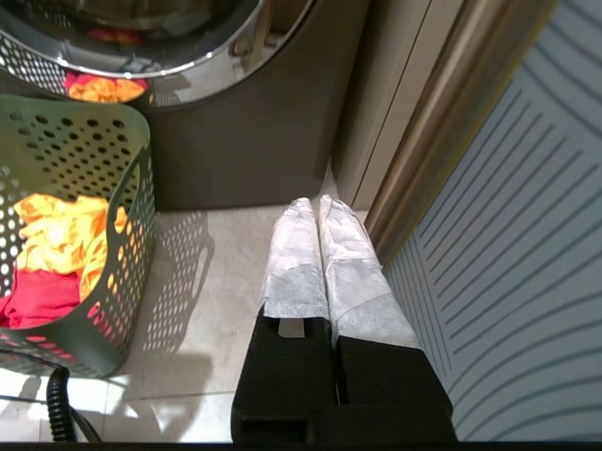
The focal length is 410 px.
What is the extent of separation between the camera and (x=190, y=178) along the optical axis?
77.5cm

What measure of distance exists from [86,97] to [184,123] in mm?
149

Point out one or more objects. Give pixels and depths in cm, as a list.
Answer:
- striped panel (557, 250): 21.2 cm

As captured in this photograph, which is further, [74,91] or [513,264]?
[74,91]

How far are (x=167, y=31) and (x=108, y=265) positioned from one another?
12.69 inches

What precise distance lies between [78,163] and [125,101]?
17.2 cm

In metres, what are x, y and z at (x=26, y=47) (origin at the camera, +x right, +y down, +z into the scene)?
(-0.359, -0.232, 0.508)

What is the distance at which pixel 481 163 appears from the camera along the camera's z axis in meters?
0.28

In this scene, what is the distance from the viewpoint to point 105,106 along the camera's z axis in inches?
23.42

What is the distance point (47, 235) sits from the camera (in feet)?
2.08

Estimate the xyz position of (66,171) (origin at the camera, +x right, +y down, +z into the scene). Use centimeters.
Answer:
(-42.3, -9.7, 70.7)

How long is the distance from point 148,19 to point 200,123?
0.587 ft

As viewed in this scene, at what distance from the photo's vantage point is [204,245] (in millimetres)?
832

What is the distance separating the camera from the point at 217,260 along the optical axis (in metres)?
0.82

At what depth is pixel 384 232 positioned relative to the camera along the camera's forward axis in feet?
1.34

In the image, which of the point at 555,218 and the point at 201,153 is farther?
the point at 201,153

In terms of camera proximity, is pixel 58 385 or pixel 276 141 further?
pixel 276 141

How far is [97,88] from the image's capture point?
1.884ft
